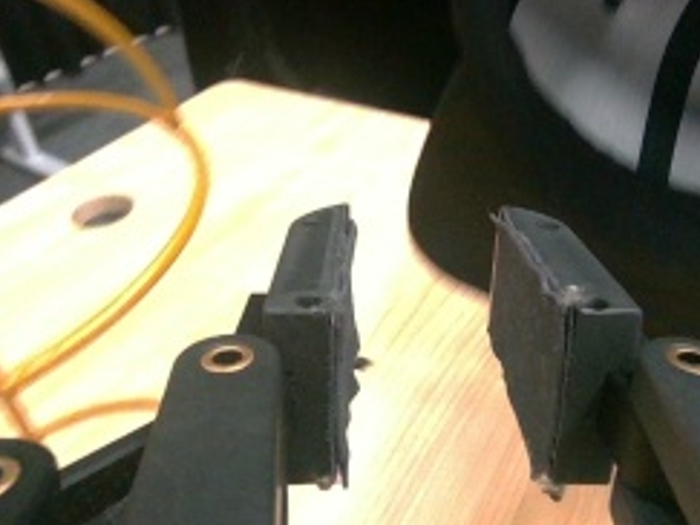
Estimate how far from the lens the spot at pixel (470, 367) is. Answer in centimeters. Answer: Looks like 36.0 cm.
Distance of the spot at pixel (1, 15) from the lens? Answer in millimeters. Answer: 2024 mm.
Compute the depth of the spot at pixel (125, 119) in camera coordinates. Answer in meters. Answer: That's 2.041 m.
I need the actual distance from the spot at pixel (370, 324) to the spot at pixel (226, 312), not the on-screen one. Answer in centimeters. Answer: Best guess: 9.4 cm.
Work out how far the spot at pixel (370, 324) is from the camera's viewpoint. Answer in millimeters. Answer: Depth: 393 mm.
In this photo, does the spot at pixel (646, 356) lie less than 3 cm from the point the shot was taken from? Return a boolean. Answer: False
